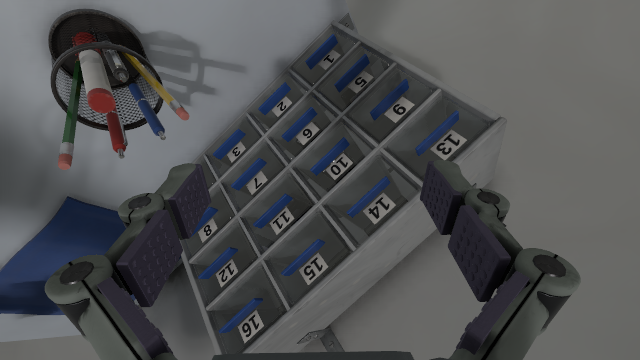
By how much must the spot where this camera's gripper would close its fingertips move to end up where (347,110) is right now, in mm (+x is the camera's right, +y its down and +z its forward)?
(38, -90, 225)

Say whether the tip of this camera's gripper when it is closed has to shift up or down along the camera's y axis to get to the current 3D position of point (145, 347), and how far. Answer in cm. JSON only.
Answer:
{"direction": "down", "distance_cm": 3.7}

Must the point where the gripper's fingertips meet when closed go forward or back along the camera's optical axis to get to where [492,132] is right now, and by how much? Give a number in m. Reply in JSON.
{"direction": "forward", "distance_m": 0.139}

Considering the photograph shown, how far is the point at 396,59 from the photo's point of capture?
14.18 inches

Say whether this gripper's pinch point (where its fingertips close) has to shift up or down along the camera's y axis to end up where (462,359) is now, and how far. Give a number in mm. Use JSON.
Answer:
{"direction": "down", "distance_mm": 42}

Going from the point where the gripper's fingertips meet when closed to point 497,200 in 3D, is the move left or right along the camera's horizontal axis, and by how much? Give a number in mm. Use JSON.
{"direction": "right", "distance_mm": 68}

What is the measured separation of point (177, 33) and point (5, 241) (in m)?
0.366

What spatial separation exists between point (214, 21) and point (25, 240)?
0.401m

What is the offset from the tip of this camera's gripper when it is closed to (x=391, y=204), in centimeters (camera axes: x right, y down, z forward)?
(7.7, 2.5, 15.6)

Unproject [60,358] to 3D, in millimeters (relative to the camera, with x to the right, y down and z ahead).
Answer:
(-643, 442, 700)

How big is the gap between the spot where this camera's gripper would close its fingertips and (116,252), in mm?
83

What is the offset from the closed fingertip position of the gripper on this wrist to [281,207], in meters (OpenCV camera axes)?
(-0.045, 0.034, 0.210)

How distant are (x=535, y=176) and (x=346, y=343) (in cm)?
37.2

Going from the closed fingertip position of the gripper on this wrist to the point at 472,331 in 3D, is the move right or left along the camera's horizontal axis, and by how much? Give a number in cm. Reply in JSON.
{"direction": "right", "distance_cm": 3.8}

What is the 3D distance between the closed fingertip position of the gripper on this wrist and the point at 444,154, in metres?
0.201

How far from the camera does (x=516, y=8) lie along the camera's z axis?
511 mm

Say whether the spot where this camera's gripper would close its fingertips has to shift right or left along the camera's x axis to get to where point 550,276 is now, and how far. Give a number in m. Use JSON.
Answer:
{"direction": "right", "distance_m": 0.065}

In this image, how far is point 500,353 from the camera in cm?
6.6

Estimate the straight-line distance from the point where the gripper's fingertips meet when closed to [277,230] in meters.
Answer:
0.220

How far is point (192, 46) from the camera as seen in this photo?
0.355m
